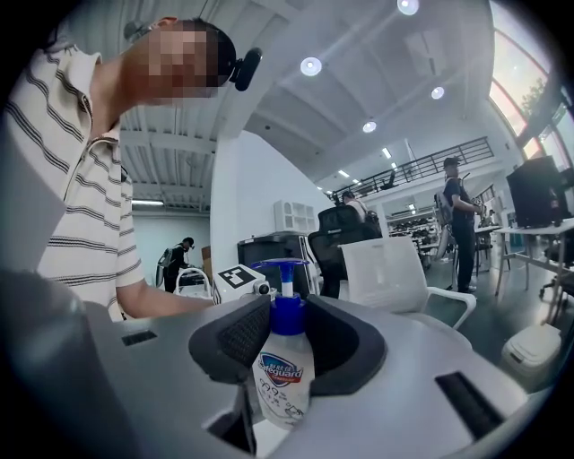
How far away from the viewer does pixel [256, 206] sit? Measure in m. Number only.
2.51
Is it pixel [327, 155] or pixel [231, 316] that's farther from the camera?
pixel [327, 155]
How much distance separates the camera from pixel [251, 141]? Measure in m. Number only.
2.76
How much farther away does pixel [273, 124] sit than pixel [234, 264]? Measure in m. Number only.
3.29
Need depth of pixel [230, 213] from the camera. Measure in m. Number only.
1.35
Using depth, how far is pixel [256, 206] from pixel [251, 141]? Measure in m. Number only.
1.64
Now find how far pixel [230, 213] is from pixel [231, 316]. Measure in m. Number only.
1.42
